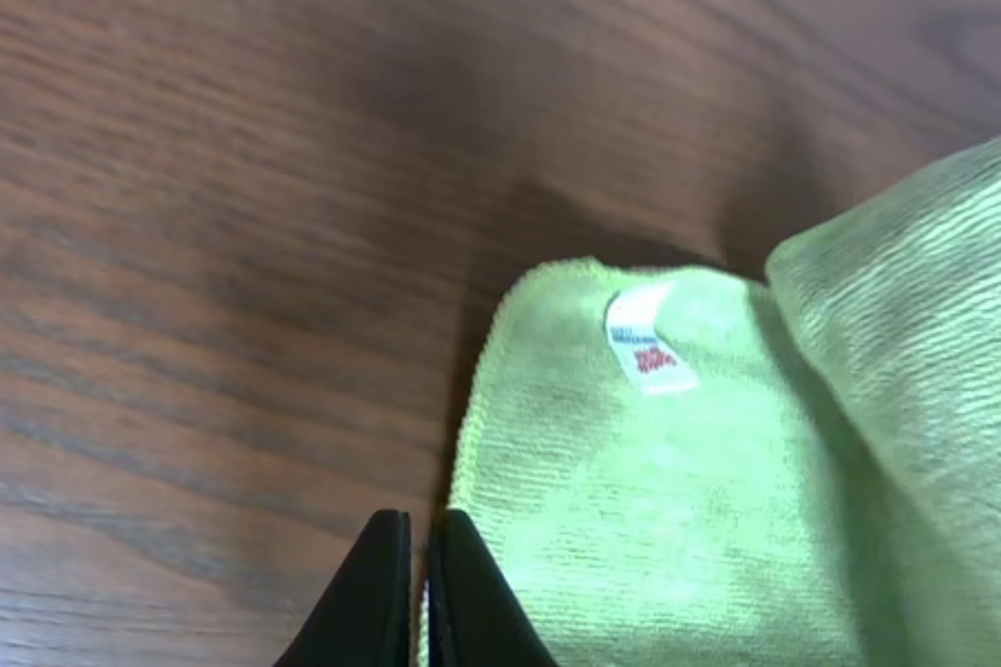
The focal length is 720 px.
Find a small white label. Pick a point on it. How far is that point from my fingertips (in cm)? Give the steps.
Where the fingertips would meet: at (407, 544), depth ≈ 9.5 cm
Small white label: at (648, 341), depth ≈ 19.5 cm
Ahead = object depth - fingertip depth = 19.5 - 9.5 = 10.0 cm
Right of the fingertips ≈ 6.4 cm
Down from the fingertips ≈ -2.0 cm
Total distance = √(ahead² + right² + down²) = √(10.0² + 6.4² + (-2.0)²) = 12.0 cm
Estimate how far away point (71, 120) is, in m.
0.185
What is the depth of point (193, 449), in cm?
17.9
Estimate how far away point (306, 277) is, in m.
0.196
